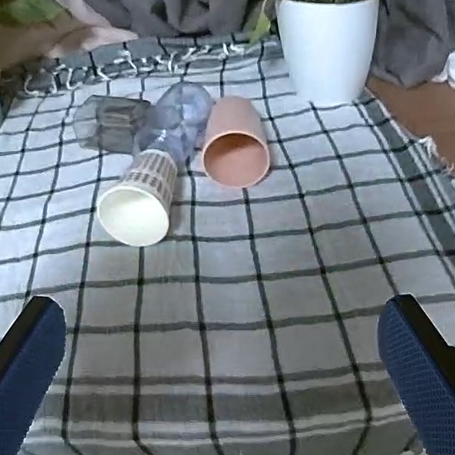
<question>Measuring x from the photo's centre, increasing to the left, is the white patterned cup at (136, 202)'s horizontal error positive or negative?</question>
<answer>Positive.</answer>
<question>If the pink cup at (235, 141) were packed so it is in the same image column as the white patterned cup at (136, 202), would that mean pushing it right?</question>
<answer>No.</answer>
